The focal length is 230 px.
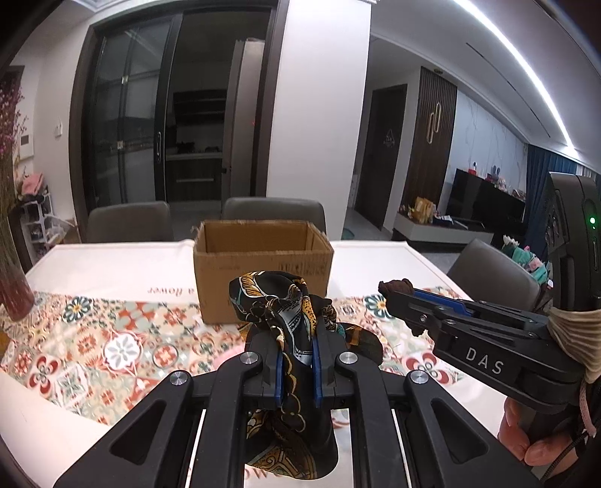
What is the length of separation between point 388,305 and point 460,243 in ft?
10.78

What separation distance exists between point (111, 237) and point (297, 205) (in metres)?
0.70

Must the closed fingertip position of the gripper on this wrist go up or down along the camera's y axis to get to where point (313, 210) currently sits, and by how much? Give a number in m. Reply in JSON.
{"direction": "up", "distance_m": 0.197}

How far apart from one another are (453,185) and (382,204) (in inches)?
42.11

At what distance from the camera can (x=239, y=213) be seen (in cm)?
77.0

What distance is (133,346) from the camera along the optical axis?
1.028 ft

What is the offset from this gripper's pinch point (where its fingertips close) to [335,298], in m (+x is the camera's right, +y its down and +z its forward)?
(0.085, 0.064, 0.387)

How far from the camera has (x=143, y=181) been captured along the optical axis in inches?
52.53

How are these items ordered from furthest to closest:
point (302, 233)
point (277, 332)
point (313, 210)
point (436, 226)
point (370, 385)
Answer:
1. point (436, 226)
2. point (313, 210)
3. point (302, 233)
4. point (277, 332)
5. point (370, 385)

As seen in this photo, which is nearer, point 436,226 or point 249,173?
point 249,173

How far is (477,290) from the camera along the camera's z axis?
0.60 meters

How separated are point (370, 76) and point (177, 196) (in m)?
3.59

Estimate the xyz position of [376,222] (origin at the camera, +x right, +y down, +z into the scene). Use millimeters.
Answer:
(1137, -479, 3171)

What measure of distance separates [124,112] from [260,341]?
6.026 feet

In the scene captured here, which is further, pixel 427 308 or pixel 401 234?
pixel 401 234

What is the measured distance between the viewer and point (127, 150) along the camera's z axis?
118.0cm

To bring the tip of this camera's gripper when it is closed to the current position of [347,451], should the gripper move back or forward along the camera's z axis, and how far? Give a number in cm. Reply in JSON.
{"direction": "forward", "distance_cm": 8.7}

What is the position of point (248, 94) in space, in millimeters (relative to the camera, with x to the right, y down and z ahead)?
(-339, -1113, 1290)

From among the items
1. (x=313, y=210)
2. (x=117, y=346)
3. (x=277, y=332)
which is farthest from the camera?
(x=313, y=210)

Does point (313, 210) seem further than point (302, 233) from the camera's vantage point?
Yes

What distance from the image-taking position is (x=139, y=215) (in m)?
0.65

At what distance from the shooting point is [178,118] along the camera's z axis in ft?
9.07

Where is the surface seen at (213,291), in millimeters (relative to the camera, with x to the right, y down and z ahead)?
(-139, 60, 361)

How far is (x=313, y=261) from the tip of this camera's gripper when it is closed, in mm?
248

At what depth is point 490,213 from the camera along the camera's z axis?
8.909 ft

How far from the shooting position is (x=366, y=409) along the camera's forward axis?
0.174ft

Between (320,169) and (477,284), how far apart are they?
118.7cm
